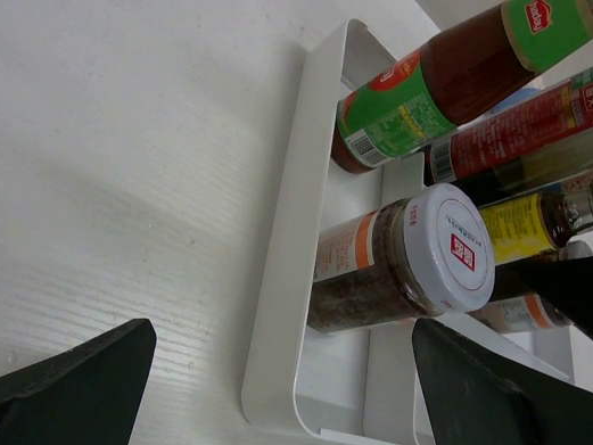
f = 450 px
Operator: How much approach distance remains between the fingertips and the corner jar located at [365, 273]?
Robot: 5.5 centimetres
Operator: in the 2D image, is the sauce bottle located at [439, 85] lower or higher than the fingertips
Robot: higher
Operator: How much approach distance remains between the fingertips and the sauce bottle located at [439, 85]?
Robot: 15.5 centimetres
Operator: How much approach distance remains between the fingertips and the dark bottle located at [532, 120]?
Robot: 17.7 centimetres
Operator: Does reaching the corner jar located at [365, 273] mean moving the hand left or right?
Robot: right
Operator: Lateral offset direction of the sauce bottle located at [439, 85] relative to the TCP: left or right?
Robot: right
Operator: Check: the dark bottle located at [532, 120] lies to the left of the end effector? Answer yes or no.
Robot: no
